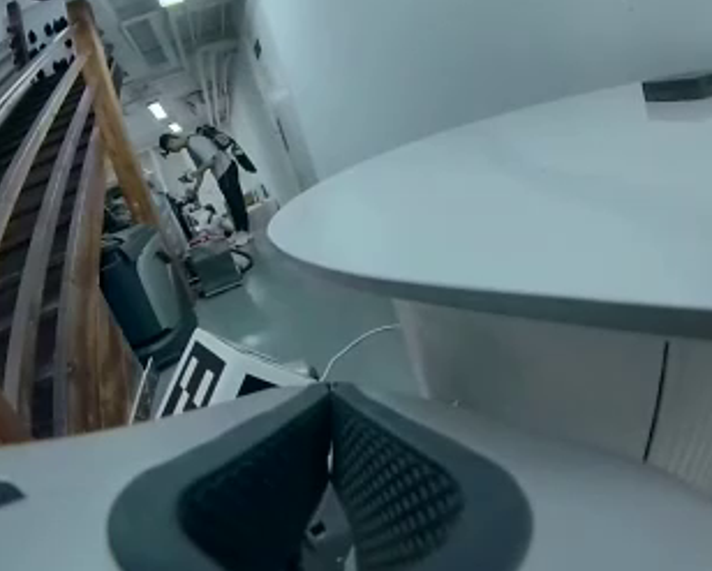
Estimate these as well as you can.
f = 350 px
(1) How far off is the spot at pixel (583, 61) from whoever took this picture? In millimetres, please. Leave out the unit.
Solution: 512
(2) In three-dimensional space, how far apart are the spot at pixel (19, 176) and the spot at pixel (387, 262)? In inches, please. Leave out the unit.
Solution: 46.4
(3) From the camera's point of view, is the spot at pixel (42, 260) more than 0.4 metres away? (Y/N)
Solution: Y
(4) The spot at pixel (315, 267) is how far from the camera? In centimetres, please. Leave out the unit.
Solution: 16.5
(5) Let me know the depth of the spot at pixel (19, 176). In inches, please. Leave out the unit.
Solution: 28.9
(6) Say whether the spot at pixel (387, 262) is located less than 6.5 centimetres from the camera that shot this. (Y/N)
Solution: N
